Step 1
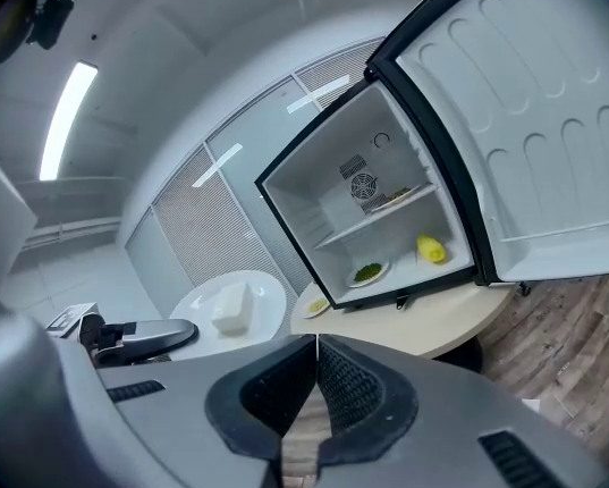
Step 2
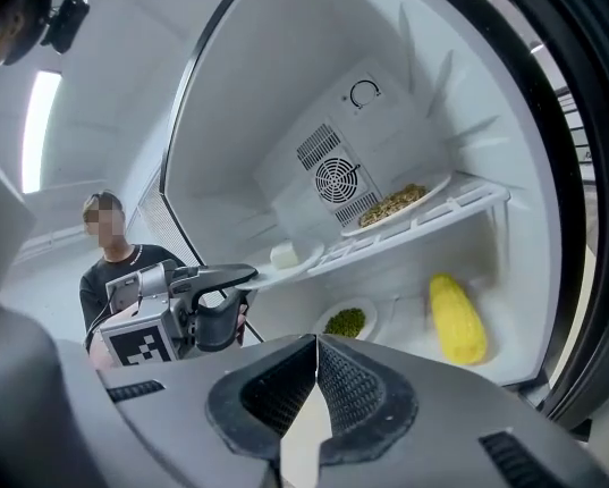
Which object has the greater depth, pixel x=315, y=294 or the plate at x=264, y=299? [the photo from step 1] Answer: Pixel x=315, y=294 is deeper.
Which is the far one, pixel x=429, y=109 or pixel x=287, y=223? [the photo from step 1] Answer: I'd go with pixel x=287, y=223.
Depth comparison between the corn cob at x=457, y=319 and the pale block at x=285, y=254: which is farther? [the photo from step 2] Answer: That's the pale block.
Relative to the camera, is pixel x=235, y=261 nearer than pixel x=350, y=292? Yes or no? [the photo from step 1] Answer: No.
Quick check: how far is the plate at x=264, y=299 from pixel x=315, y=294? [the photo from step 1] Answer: Looks like 620 millimeters.
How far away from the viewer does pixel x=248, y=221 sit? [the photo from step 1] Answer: That's 1544 millimeters.
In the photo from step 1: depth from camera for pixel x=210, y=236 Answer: 1670 millimeters.
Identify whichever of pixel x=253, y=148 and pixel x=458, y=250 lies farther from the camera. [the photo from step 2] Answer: Pixel x=253, y=148 sits farther back.
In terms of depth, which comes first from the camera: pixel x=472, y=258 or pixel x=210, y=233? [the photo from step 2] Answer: Pixel x=472, y=258 is nearer.
